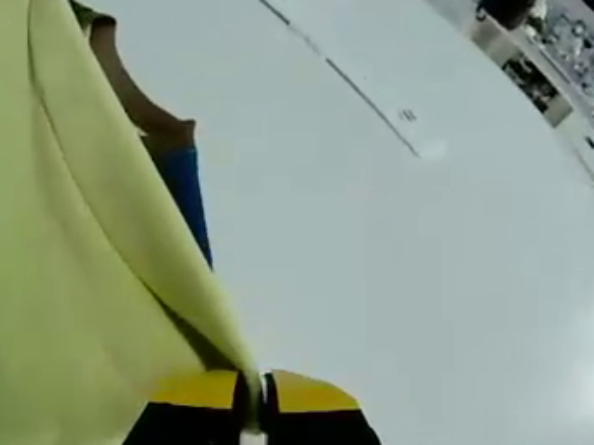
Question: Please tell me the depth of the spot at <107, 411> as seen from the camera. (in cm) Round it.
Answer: It's about 10 cm away.

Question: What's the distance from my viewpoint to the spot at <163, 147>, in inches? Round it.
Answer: Its depth is about 6 in.

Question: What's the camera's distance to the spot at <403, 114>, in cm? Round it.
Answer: About 29 cm from the camera.

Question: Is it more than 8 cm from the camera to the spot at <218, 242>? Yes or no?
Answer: yes

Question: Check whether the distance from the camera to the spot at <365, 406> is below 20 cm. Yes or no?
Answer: yes

